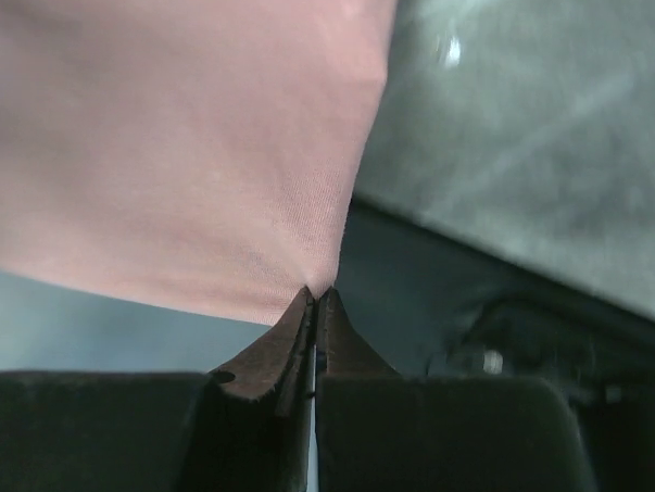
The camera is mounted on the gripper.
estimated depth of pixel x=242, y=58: 6.1 inches
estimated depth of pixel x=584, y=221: 6.9 inches
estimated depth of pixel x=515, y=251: 7.8 inches
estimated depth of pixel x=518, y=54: 5.6 inches
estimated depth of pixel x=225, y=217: 7.2 inches
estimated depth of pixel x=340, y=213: 6.4 inches
